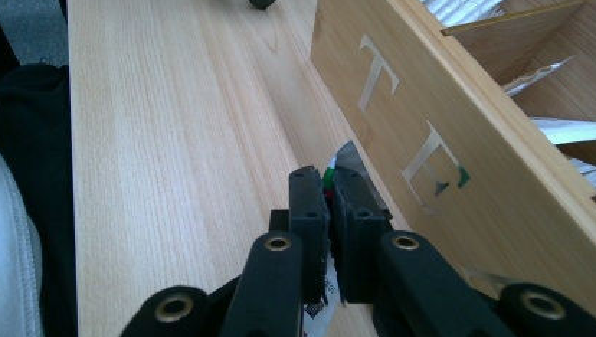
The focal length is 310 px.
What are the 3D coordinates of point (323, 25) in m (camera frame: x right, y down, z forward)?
(0.014, -0.081, 0.177)

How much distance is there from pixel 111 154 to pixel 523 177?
0.178m

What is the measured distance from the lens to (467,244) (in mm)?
120

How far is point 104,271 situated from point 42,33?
1362 millimetres

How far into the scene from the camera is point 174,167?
16.1cm

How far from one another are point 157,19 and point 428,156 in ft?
0.661

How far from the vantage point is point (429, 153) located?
4.91 inches

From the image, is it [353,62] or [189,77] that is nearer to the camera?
[353,62]

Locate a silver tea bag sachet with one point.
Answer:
[349, 159]

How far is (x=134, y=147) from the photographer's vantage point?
6.51 inches

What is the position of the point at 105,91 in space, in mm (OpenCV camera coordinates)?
(-113, -45, 183)

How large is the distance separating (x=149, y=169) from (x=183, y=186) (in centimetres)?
2.1

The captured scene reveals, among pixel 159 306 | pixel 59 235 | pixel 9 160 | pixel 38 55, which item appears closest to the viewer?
pixel 159 306

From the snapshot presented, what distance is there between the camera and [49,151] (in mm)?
217

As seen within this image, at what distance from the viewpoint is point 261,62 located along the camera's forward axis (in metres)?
0.202

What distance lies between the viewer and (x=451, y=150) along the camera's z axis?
0.372 feet

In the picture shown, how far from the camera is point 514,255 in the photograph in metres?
0.101

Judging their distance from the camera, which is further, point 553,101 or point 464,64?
point 553,101

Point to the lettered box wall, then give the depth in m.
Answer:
[426,118], 0.121 m
